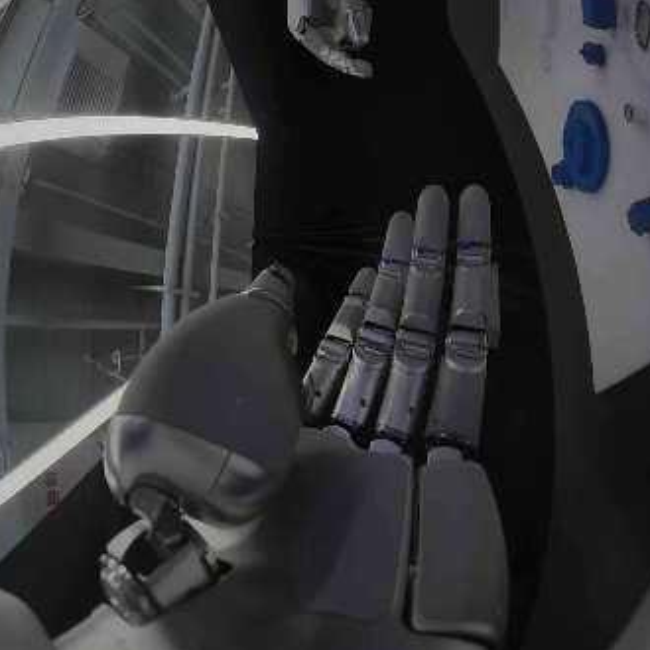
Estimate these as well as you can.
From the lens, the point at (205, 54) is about 2.064 meters away.
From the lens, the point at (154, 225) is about 2.045 meters away.
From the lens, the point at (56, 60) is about 0.861 meters away.
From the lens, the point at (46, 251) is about 1.062 meters away.
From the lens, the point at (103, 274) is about 1.661 meters away.
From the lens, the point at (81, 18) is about 0.919 meters away.
